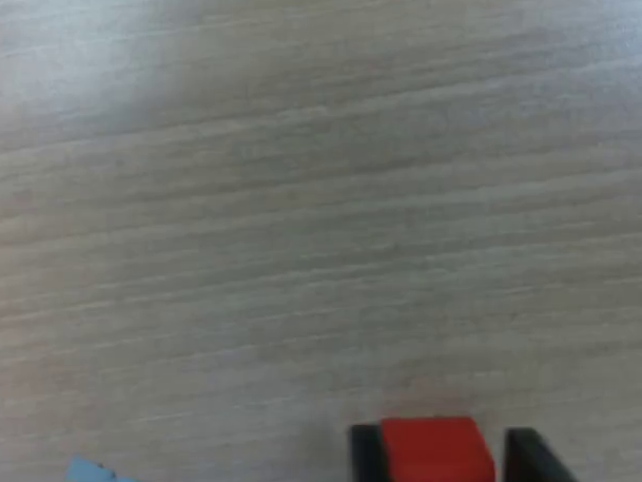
what is distance between point (237, 56) and the red cube at (435, 455)
Reply in plain English.

Close to 109 millimeters.

Give me the depth of the red cube at (435, 455). Reply in plain English.

156 millimeters.

Is point (58, 255) more than 80 millimeters from where the picture was taken? Answer yes or no.

yes

Checking: how far is point (429, 371) from point (58, 255)? Reply in plain English.

I get 103 millimeters.

Compute the depth of point (236, 275) in camera coordinates. Reply in plain English.

I'd estimate 170 millimeters.

How far is it from point (521, 290) over to point (45, 451)? Reply in plain English.

Approximately 136 millimeters.

Tell me the distance from the camera to point (521, 290). Reply in plain English.

171 millimeters, roughly.

